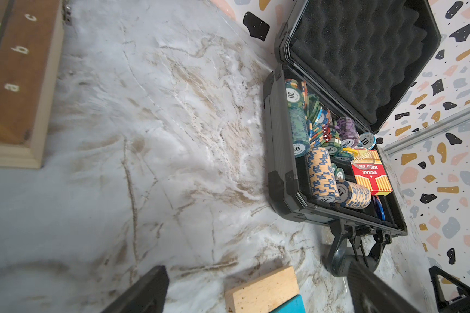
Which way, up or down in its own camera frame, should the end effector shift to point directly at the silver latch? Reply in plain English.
Aiming the end effector at the silver latch requires, in the camera image, a move up.
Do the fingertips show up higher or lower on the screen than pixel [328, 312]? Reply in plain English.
The fingertips are higher in the picture.
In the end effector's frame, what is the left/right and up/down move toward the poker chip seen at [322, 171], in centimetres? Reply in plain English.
To line the gripper up with the poker chip seen at [322, 171] in its own frame, it should move 8.6 cm right and 2.5 cm down.
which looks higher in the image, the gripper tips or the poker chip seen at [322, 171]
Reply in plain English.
The poker chip seen at [322, 171] is higher in the image.
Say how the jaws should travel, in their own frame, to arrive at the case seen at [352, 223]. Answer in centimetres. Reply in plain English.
In the end effector's own frame, reaching the case seen at [352, 223] takes a move of 12.5 cm right, 8.0 cm down and 12.4 cm forward.
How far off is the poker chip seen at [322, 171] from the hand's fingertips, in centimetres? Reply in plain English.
The poker chip seen at [322, 171] lies roughly 17.9 cm from the fingertips.
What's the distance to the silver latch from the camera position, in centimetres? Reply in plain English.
In camera coordinates, the silver latch has a depth of 14.6 cm.
